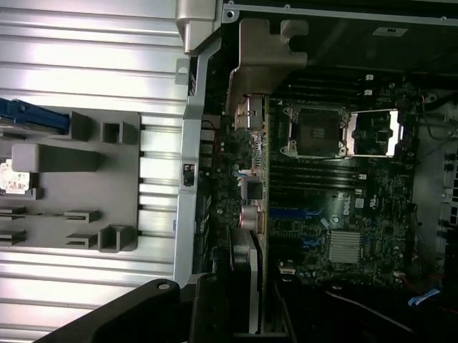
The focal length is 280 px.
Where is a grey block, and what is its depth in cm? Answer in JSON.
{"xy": [31, 157], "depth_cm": 27.5}
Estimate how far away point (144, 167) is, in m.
0.420
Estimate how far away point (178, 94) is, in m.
0.415
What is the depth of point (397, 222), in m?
0.400
